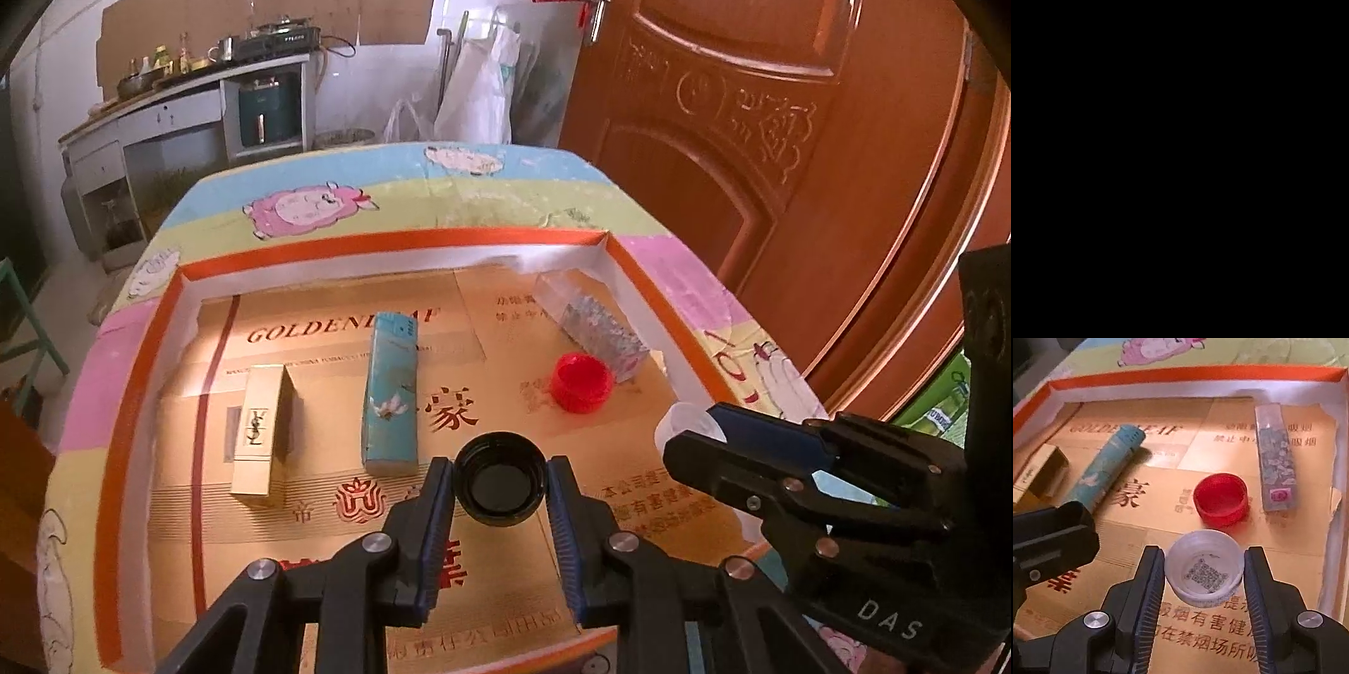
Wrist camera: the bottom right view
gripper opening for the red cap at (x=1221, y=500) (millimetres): 31
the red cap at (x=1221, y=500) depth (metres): 0.193
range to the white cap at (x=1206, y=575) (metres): 0.126
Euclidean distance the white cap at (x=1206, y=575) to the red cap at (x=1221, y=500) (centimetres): 7.1
